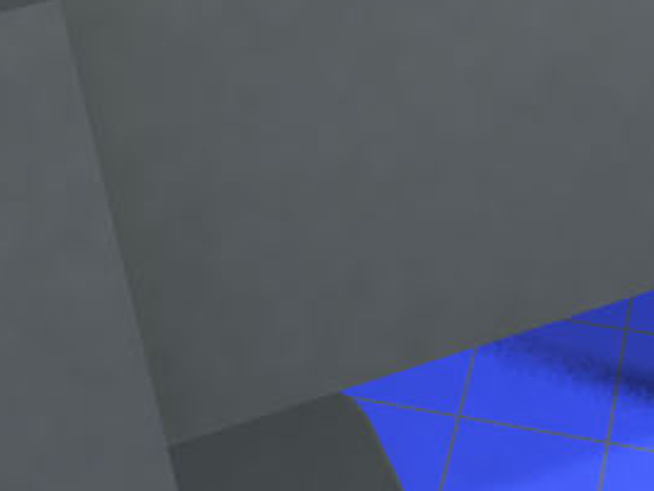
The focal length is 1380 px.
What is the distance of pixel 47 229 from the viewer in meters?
0.266

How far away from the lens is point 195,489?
0.486 m

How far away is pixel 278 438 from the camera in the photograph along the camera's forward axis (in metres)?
0.499

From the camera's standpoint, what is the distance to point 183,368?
1.146 ft
